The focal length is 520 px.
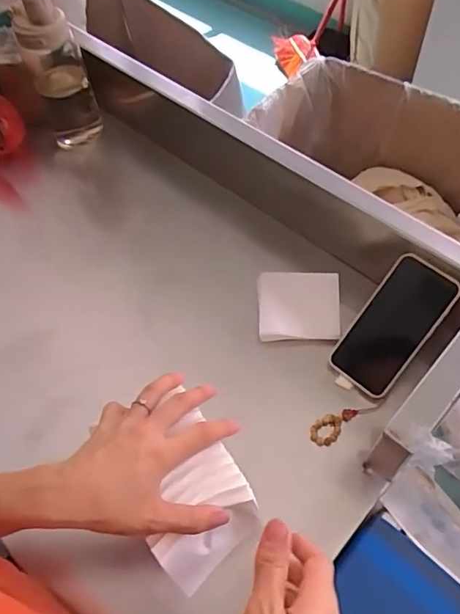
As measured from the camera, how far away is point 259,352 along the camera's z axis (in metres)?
0.61

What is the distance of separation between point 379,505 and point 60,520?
1.027 feet

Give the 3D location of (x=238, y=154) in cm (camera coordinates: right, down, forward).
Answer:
(1.2, -20.7, 70.2)

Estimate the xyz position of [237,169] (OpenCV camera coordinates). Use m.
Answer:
(0.011, -0.196, 0.734)

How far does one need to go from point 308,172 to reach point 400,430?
1.058 feet

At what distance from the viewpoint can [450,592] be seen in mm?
468

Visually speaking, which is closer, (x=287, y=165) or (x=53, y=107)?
(x=287, y=165)

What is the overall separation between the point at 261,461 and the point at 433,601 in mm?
199

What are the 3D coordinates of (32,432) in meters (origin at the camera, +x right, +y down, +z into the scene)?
(-0.208, 0.132, 0.546)

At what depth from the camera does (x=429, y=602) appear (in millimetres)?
461

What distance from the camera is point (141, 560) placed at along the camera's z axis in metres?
0.61

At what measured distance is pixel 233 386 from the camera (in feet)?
1.98

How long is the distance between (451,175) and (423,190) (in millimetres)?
62

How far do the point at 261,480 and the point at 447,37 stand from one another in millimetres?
1633

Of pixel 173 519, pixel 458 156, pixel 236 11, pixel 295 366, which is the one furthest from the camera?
pixel 236 11

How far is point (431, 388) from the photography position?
474 mm

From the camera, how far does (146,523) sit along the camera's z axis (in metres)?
0.40

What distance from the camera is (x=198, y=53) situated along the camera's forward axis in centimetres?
140.8

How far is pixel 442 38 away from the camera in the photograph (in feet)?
5.37

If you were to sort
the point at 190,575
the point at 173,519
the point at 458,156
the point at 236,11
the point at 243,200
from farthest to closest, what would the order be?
the point at 236,11
the point at 458,156
the point at 243,200
the point at 190,575
the point at 173,519

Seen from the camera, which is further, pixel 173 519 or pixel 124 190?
pixel 124 190

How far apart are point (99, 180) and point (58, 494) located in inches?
23.02

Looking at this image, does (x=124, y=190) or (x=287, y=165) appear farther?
(x=124, y=190)
